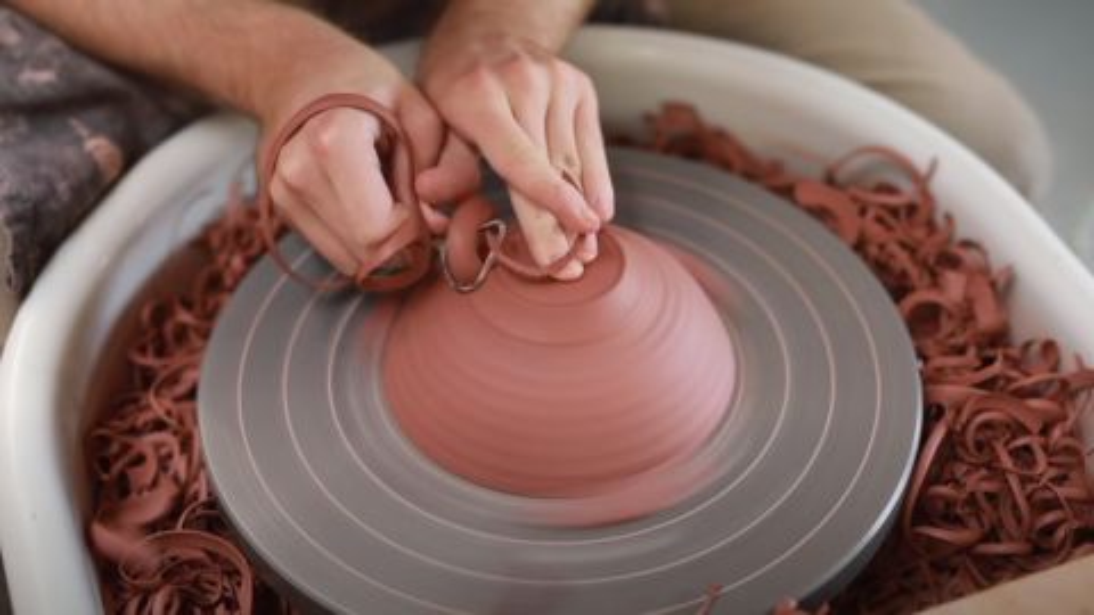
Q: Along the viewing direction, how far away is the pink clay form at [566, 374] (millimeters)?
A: 793 millimeters.
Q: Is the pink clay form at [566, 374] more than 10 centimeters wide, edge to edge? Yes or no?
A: Yes.
